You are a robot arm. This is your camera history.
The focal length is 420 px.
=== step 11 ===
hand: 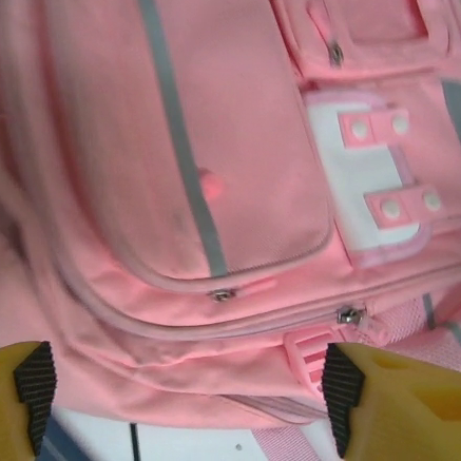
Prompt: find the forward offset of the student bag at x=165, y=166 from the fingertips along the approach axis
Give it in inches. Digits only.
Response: 5.4

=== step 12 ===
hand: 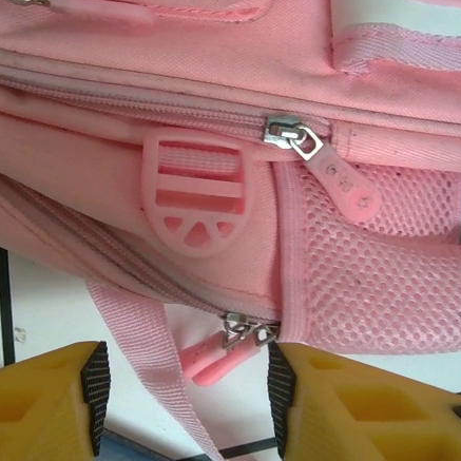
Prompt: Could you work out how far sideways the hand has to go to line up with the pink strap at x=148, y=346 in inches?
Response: left by 0.5

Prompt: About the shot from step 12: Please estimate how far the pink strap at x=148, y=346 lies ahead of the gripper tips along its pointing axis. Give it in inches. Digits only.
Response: 1.7

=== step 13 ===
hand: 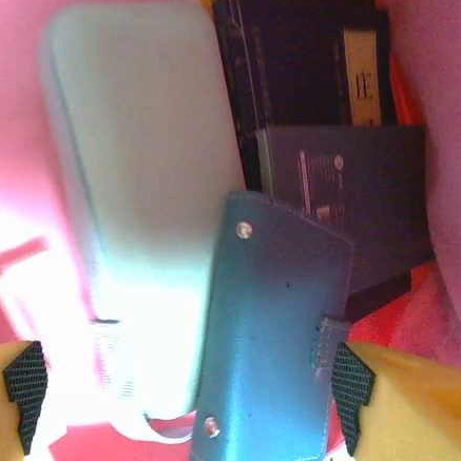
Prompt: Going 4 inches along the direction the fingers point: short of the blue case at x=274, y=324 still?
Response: Nope

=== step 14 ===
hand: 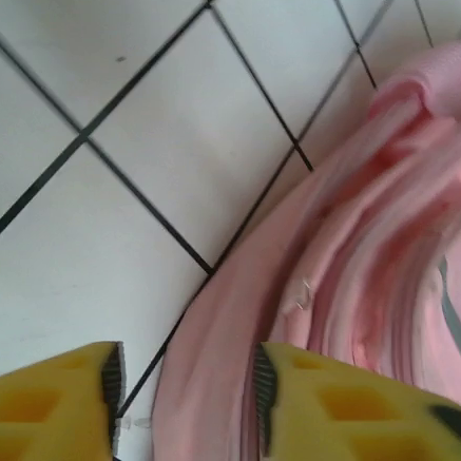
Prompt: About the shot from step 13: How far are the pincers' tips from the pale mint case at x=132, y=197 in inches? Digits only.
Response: 3.0

